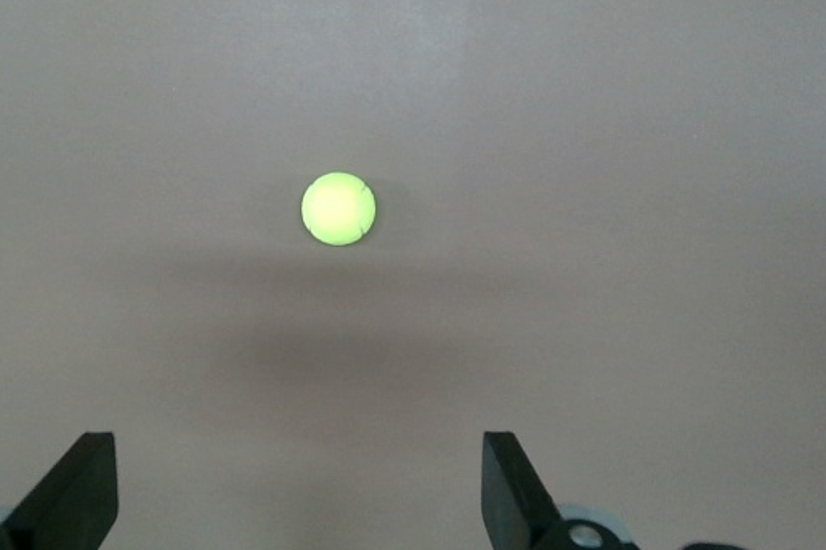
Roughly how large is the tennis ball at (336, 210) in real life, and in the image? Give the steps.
Actual size ≈ 6.4 cm
Endpoints: (313, 234), (364, 183)
Size in pixels = √((364 − 313)² + (234 − 183)²) = 72 px
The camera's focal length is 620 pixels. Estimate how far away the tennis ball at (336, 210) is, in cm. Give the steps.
Distance = focal length × actual size / size in pixels = 620 × 6.4 / 72 = 55.1 cm
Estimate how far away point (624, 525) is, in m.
0.63
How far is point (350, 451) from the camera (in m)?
0.63
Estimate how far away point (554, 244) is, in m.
0.59
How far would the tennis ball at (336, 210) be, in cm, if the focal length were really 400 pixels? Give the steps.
Distance = focal length × actual size / size in pixels = 400 × 6.4 / 72 = 35.6 cm
